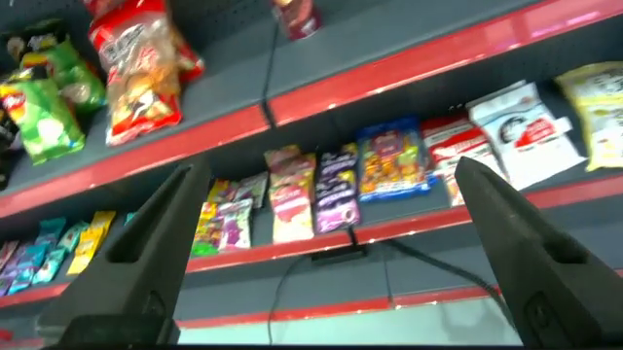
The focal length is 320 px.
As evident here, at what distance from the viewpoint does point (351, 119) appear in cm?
87.8

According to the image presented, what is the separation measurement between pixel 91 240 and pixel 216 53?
0.888 m

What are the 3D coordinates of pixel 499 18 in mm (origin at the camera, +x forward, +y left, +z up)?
(370, -219, 192)

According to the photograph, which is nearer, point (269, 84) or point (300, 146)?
point (269, 84)

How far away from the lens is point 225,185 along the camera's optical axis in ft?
3.395

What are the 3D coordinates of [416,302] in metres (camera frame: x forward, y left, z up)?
(1.025, -0.334, -0.378)

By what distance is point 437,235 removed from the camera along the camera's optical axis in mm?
1072

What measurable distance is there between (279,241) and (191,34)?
0.529 m

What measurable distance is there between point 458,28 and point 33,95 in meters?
0.790

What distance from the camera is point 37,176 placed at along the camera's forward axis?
2.195 ft

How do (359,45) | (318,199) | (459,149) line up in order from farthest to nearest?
(318,199)
(459,149)
(359,45)

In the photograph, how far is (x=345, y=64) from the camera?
433 millimetres

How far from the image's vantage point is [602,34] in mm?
699

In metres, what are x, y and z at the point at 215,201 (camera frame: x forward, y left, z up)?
(1.000, 0.296, -0.056)

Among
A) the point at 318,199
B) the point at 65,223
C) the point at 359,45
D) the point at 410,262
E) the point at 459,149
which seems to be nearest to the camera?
the point at 359,45

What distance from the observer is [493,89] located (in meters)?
0.805

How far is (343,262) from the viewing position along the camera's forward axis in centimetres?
115.3

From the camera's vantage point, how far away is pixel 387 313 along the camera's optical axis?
109.3 centimetres

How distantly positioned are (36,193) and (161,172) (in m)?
0.402

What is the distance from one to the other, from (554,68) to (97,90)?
1.077m

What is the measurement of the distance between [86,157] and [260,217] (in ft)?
1.428

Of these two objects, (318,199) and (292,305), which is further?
(292,305)

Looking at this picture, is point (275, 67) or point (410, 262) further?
point (410, 262)
